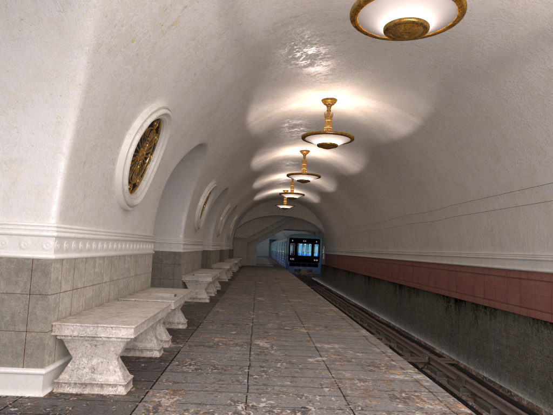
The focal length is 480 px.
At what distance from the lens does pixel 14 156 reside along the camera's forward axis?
3.53 meters

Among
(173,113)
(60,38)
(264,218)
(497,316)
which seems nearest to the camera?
(60,38)

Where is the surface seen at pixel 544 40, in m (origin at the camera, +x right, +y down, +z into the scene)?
(2.86, -1.78, 5.11)

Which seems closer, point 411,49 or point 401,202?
point 411,49

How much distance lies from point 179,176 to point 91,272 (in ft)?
16.6

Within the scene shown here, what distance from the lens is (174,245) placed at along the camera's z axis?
31.1 feet

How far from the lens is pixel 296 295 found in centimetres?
1173

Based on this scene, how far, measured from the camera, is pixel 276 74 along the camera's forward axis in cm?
729

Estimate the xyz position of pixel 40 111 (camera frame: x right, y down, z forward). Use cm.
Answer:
(-171, -70, 347)

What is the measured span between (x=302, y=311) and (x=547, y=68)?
550 cm

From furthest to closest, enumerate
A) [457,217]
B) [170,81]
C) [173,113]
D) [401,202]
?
[401,202] → [457,217] → [173,113] → [170,81]

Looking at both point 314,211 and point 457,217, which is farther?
point 314,211

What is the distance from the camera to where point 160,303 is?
496 centimetres

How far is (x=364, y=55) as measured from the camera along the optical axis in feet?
23.1

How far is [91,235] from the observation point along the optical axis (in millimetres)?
4232

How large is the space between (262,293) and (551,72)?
8186 mm

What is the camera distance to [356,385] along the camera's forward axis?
13.4 ft

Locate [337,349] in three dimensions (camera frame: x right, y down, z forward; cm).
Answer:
(71, 164, 554)

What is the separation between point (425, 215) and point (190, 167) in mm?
5750

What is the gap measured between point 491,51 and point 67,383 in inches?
224

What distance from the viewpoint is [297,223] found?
3070 cm

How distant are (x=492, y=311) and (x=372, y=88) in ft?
14.6

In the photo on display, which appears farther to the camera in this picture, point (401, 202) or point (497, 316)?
point (401, 202)
